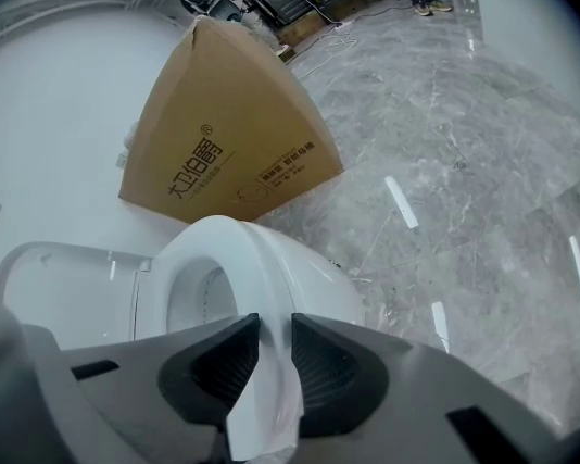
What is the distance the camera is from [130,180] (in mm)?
474

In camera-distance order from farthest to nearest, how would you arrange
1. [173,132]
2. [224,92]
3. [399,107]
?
1. [399,107]
2. [173,132]
3. [224,92]

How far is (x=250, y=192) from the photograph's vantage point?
0.676 meters

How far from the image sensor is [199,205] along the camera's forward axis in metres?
0.702

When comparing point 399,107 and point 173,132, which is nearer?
point 173,132

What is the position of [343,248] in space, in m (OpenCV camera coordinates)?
(0.182, 0.054, 0.544)

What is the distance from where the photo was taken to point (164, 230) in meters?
0.709

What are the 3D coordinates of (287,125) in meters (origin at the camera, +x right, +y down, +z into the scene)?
(-0.003, -0.308, 0.430)

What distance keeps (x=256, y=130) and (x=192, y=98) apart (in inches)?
7.69

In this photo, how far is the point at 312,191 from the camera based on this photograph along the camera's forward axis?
27.51 inches

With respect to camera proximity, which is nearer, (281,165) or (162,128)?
(162,128)

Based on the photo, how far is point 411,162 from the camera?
1.573 ft

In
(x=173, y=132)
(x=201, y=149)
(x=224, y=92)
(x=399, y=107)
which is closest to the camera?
(x=224, y=92)

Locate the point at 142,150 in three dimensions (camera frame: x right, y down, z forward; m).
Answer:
(-0.472, -0.274, 0.384)

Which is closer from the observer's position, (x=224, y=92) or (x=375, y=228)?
(x=224, y=92)

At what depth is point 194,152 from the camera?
1.470 feet

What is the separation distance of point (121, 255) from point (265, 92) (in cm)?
60.8

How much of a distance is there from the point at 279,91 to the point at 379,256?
1.743 ft

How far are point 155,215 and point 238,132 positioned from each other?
2.105 ft

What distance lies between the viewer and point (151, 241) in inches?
25.08

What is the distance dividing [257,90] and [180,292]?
519mm

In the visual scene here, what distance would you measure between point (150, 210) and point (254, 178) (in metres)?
0.576

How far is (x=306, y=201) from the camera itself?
700 mm
